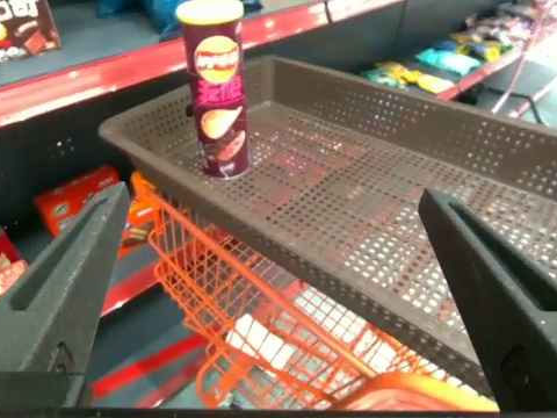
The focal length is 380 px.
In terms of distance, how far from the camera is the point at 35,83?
0.40 m

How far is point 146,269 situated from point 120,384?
65.8 centimetres

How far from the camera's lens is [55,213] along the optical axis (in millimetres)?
632

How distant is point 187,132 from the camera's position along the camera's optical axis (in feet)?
1.80

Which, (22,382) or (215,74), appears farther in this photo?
(215,74)

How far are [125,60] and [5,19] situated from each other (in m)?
0.13

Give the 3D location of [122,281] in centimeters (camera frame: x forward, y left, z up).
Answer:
(59.8, 25.4, -11.8)

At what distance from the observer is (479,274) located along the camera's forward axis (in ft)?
0.31

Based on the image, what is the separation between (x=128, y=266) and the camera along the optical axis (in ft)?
2.00

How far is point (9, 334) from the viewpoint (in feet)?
0.21

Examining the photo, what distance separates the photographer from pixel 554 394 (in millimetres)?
71

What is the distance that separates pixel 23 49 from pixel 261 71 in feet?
1.11

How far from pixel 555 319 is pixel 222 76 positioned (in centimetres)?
40.3

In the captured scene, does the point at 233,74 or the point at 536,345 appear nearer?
the point at 536,345

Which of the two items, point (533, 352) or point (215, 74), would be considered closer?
point (533, 352)

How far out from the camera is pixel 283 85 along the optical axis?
0.64m

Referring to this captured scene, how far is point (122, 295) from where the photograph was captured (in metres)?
0.58

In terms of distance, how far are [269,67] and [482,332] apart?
0.60 meters

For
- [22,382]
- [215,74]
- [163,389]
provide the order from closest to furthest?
[22,382]
[215,74]
[163,389]

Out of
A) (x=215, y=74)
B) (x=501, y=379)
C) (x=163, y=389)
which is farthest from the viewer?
(x=163, y=389)

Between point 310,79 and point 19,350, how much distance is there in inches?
23.39

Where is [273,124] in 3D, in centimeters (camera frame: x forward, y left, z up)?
(59.4, 1.0, 13.1)

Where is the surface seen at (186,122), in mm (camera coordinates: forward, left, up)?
(542, 135, 126)
